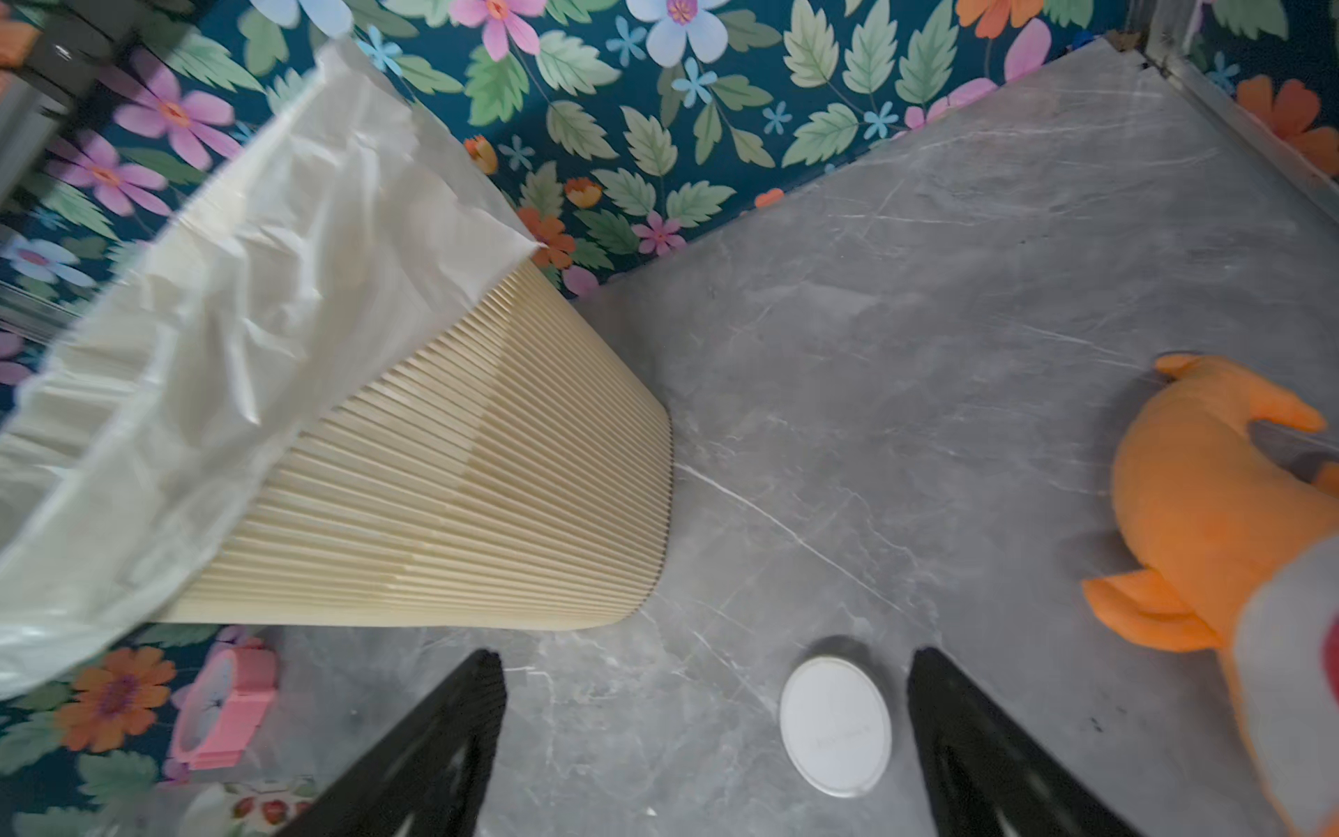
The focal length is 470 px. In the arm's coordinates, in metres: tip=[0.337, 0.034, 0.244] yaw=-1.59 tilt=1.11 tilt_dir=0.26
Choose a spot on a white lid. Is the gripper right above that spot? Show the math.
White lid: pixel (834, 710)
Where the gripper would land: (890, 715)
Gap right in the image: about -0.032 m
Gap up in the image: about 0.003 m
Image right, in the arm's axes = (cos(yaw), sin(yaw)) = (cos(-1.59), sin(-1.59)) = (-0.019, -1.000)
Image up, in the arm's axes = (-sin(yaw), cos(yaw)) = (1.000, -0.019)
Move = gap right * image right + gap up * image up = -0.032 * (-0.019, -1.000) + 0.003 * (1.000, -0.019) = (0.004, 0.032) m
Goal = tip + move = (0.337, 0.034) + (0.004, 0.032) = (0.341, 0.066) m
Distance to move = sqrt(0.004^2 + 0.032^2) = 0.032 m
Lined up (within 0.02 m)? 0.032 >= 0.02, so no
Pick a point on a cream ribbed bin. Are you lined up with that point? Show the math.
Cream ribbed bin: pixel (471, 498)
Where the gripper would land: (890, 715)
Gap right in the image: about -0.142 m
Gap up in the image: about 0.077 m
Image right, in the arm's axes = (cos(yaw), sin(yaw)) = (cos(-1.59), sin(-1.59)) = (-0.019, -1.000)
Image up, in the arm's axes = (-sin(yaw), cos(yaw)) = (1.000, -0.019)
Move = gap right * image right + gap up * image up = -0.142 * (-0.019, -1.000) + 0.077 * (1.000, -0.019) = (0.080, 0.141) m
Goal = tip + move = (0.337, 0.034) + (0.080, 0.141) = (0.417, 0.175) m
Distance to move = sqrt(0.080^2 + 0.141^2) = 0.162 m
Lined up (within 0.02 m)? 0.162 >= 0.02, so no
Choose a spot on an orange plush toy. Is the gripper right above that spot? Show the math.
Orange plush toy: pixel (1229, 530)
Where the gripper would land: (890, 715)
Gap right in the image: about 0.152 m
Gap up in the image: about 0.057 m
Image right, in the arm's axes = (cos(yaw), sin(yaw)) = (cos(-1.59), sin(-1.59)) = (-0.019, -1.000)
Image up, in the arm's axes = (-sin(yaw), cos(yaw)) = (1.000, -0.019)
Move = gap right * image right + gap up * image up = 0.152 * (-0.019, -1.000) + 0.057 * (1.000, -0.019) = (0.054, -0.153) m
Goal = tip + move = (0.337, 0.034) + (0.054, -0.153) = (0.391, -0.119) m
Distance to move = sqrt(0.054^2 + (-0.153)^2) = 0.162 m
Lined up (within 0.02 m)? 0.162 >= 0.02, so no
